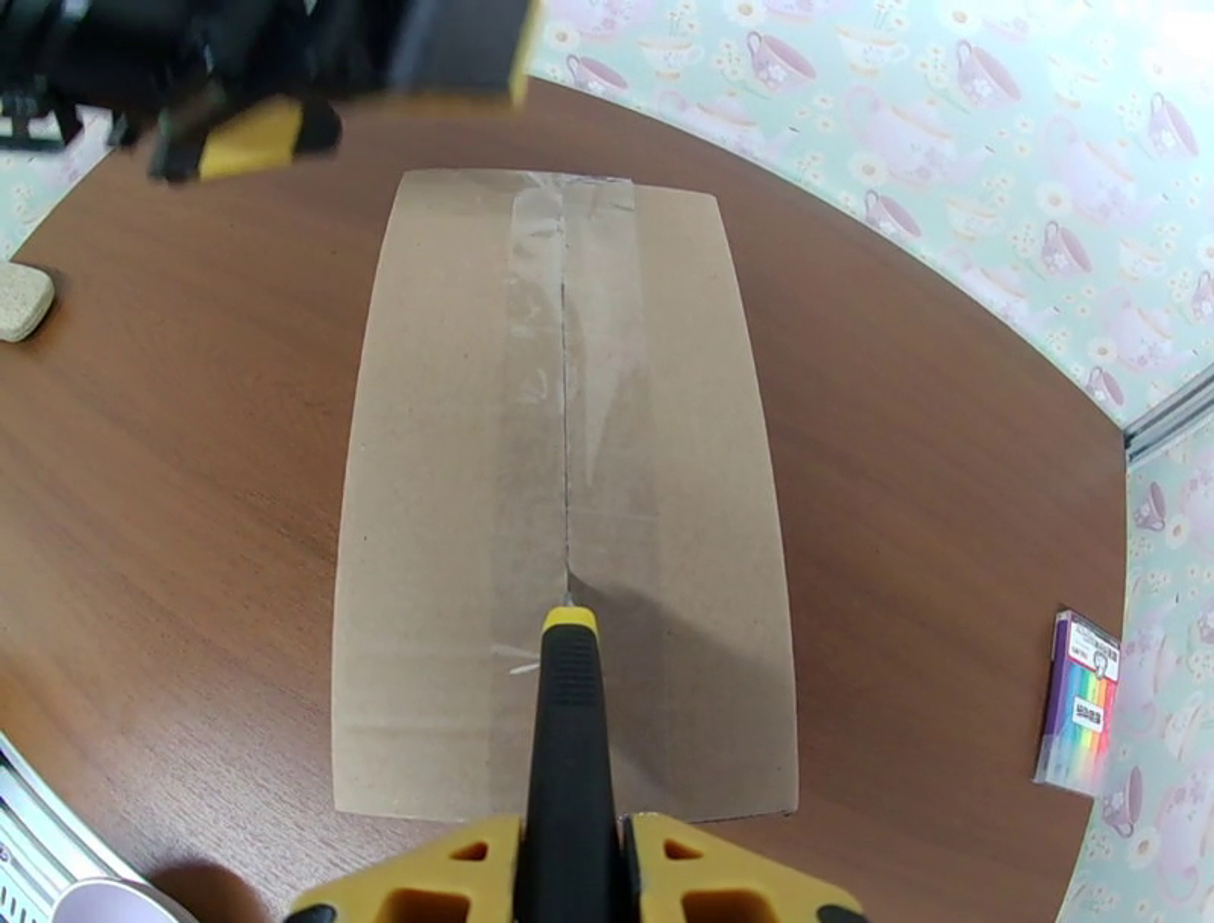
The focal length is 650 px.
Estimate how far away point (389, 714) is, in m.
0.15
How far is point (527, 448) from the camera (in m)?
0.18
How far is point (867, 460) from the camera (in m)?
0.41
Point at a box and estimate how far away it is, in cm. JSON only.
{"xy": [440, 500], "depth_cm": 17.4}
